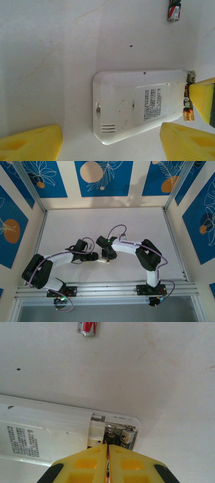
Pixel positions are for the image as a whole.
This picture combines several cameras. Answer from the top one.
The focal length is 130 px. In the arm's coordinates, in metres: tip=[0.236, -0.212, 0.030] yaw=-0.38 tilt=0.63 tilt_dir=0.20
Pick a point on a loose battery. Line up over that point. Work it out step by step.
Loose battery: pixel (174, 10)
Spot straight below the gripper: (109, 129)
Gap right in the image: about 0.078 m
Gap up in the image: about 0.097 m
Image right, in the arm's axes = (cos(yaw), sin(yaw)) = (cos(-0.38), sin(-0.38)) = (0.929, -0.371)
Image up, in the arm's axes = (-sin(yaw), cos(yaw)) = (0.371, 0.929)
Move = gap right * image right + gap up * image up = 0.078 * (0.929, -0.371) + 0.097 * (0.371, 0.929) = (0.108, 0.061) m
Target = tip + move = (0.236, -0.212) + (0.108, 0.061) = (0.344, -0.151) m
Distance to move = sqrt(0.108^2 + 0.061^2) = 0.124 m
Lined up before the move (within 0.02 m)? 0.124 >= 0.02, so no
